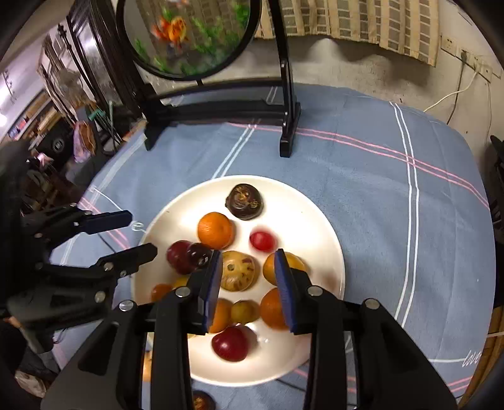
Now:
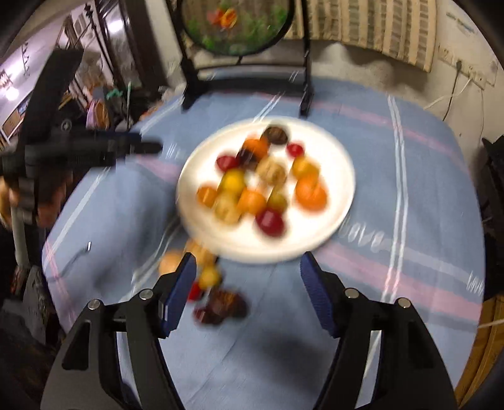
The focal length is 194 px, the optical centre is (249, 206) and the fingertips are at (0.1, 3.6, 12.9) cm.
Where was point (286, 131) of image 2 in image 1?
[258, 194]
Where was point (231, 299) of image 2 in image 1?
[200, 403]
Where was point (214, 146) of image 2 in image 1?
[173, 216]
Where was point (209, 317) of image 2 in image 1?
out of view
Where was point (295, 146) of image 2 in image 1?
[259, 236]
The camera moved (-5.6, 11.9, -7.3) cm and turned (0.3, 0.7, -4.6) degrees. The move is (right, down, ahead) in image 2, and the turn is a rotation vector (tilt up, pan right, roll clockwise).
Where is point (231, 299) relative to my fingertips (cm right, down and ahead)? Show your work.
In image 1: (200, 403)
Lens distortion: too large to triangulate
Depth: about 19.0 cm
Right of the camera: about -1.9 cm
Down from the camera: about 10.0 cm
Offset = (right, down, depth) - fingertips = (-1.9, 10.0, 19.0) - (0.1, 3.6, 12.9) = (-2.0, 6.4, 6.1) cm
If I closed now, would that point be between the fingertips? no
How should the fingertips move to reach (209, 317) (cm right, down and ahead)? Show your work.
In image 1: out of view, so can't triangulate
Depth: about 18.2 cm
Right of the camera: about -4.3 cm
Down from the camera: about 12.1 cm
Offset = (right, down, depth) - fingertips = (-4.3, 12.1, 18.2) - (0.1, 3.6, 12.9) = (-4.4, 8.5, 5.3) cm
If I closed now, would that point be between the fingertips? no
